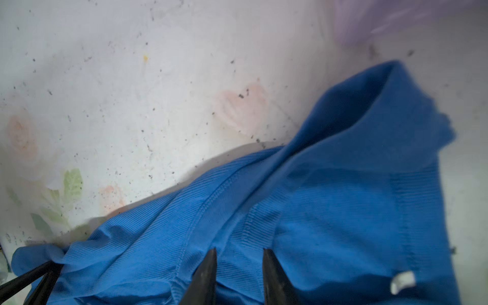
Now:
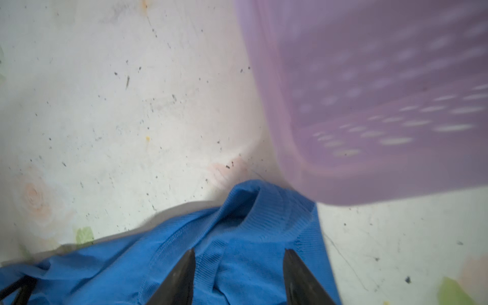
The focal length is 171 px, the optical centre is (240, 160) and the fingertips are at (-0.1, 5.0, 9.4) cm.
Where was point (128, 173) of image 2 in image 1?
[121, 104]
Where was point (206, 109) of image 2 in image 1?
[220, 15]
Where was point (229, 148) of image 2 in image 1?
[245, 71]
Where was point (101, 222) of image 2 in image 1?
[90, 163]
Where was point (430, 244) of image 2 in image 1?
out of view
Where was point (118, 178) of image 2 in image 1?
[109, 110]
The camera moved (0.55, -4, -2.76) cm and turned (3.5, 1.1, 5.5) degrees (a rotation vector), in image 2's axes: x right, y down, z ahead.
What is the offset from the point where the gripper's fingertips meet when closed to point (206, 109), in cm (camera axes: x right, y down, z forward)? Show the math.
Same point in image 1: (220, 15)
Lens distortion: small
Without the rotation = (220, 15) rotated by (-3.5, -1.1, -5.5) degrees = (205, 34)
Shift in y = 34 - 109 = -75 px
Pixels from centre = 34 - 160 = -126 px
Depth = (focal length * move down - pixels from centre * move ahead) / shift = (171 * (-4) - (-126) * (-2.76)) / (-75) = (-684 - 347.76) / (-75) = -1031.76 / (-75) = 13.8 cm
Right of the camera: about -2.7 cm
Down from the camera: about -3.8 cm
Offset = (right, down, depth) - fingertips = (-2.7, -3.8, 13.8) - (-0.1, 5.0, 9.4) = (-2.6, -8.8, 4.4) cm
Between the fingers? no
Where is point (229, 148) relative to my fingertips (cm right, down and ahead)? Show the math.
Same point in image 1: (245, 71)
Lens distortion: small
Without the rotation = (245, 71) rotated by (-3.5, -1.1, -5.5) degrees = (234, 84)
Shift in y = 84 - 148 = -64 px
Pixels from centre = 84 - 160 = -76 px
Depth = (focal length * move down - pixels from centre * move ahead) / shift = (171 * (-4) - (-76) * (-2.76)) / (-64) = (-684 - 209.76) / (-64) = -893.76 / (-64) = 14.0 cm
Right of the camera = (x - centre x) * depth / focal length = (229 - 240) * 14.0 / 171 = -0.9 cm
Down from the camera = (y - centre y) * depth / focal length = (148 - 160) * 14.0 / 171 = -1.0 cm
Offset = (right, down, depth) - fingertips = (-0.9, -1.0, 14.0) - (-0.1, 5.0, 9.4) = (-0.8, -6.0, 4.6) cm
Between the fingers? no
